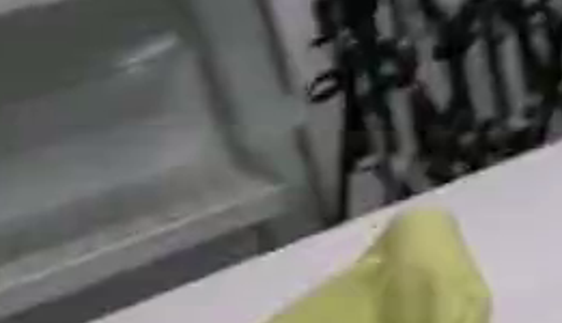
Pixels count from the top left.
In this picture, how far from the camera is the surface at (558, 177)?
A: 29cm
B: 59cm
B
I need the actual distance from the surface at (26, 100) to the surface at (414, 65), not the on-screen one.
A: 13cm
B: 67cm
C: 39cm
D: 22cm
B
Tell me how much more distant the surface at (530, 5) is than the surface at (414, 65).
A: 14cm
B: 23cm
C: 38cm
C
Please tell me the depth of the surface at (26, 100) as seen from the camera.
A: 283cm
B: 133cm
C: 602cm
B
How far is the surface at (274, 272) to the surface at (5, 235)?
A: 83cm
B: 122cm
A
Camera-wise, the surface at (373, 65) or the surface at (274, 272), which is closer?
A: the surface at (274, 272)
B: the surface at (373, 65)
A
